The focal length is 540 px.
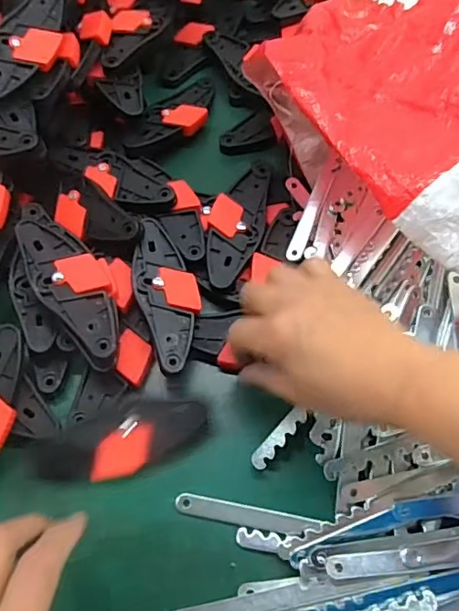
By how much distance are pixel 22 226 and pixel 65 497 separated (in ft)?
0.652

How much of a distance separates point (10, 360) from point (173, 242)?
0.149 meters

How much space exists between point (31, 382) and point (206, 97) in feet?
0.995

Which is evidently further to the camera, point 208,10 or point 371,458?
point 208,10

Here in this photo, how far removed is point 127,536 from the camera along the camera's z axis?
354 millimetres

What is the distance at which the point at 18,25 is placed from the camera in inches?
16.93

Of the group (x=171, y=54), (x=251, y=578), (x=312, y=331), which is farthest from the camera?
(x=171, y=54)

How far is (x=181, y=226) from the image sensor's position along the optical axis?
436mm

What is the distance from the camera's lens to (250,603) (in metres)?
0.326

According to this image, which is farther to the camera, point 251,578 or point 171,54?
point 171,54

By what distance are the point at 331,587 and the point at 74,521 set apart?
0.158 metres

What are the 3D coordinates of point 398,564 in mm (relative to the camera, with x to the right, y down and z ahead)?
(102, 157, 322)

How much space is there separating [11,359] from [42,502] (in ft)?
0.332

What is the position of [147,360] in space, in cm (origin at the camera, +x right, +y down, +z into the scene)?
(-6.2, 4.1, 40.3)

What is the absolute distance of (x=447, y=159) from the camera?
0.356 metres

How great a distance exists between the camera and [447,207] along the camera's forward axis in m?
0.340

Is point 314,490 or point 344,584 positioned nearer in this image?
point 344,584

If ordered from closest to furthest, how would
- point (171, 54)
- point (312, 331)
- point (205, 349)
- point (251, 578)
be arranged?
point (312, 331)
point (251, 578)
point (205, 349)
point (171, 54)

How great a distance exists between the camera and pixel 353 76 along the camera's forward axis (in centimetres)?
42.5

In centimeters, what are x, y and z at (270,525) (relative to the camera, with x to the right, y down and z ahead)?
(2.7, 14.6, 35.4)

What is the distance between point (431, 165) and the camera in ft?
1.166

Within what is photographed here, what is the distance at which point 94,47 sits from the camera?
460 mm

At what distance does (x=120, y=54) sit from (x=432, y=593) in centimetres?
46.9
